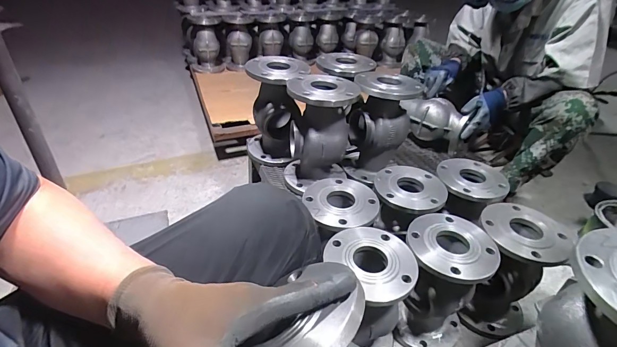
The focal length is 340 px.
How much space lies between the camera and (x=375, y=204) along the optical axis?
787 millimetres

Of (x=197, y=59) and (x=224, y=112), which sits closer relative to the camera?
(x=224, y=112)

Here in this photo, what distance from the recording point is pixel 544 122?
978mm

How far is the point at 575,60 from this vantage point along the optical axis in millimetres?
953

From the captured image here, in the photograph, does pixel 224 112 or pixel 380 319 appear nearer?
pixel 380 319

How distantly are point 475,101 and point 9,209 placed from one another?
42.37 inches

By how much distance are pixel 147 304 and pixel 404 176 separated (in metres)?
0.732

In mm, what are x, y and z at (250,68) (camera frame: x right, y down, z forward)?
(-153, -278, 889)

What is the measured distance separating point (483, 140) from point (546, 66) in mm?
537

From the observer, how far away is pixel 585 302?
0.427 meters

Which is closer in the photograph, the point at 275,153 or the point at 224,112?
the point at 275,153

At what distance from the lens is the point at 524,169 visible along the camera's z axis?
1.033 m

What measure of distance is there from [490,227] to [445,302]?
19.6cm

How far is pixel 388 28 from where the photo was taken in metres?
2.191

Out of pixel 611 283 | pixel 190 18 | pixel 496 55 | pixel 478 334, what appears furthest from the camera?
pixel 190 18

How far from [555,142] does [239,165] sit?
3.523 ft

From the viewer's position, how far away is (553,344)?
0.459 m

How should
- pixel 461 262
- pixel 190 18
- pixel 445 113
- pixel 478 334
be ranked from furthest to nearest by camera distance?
pixel 190 18, pixel 445 113, pixel 478 334, pixel 461 262

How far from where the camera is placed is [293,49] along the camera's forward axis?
218.2 centimetres

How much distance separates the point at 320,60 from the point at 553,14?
702 millimetres

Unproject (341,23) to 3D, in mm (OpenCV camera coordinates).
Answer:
(212, -977, 2189)

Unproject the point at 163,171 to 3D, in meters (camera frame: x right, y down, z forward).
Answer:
(-0.574, -0.009, 1.339)

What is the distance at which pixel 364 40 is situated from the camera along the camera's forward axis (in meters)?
2.000
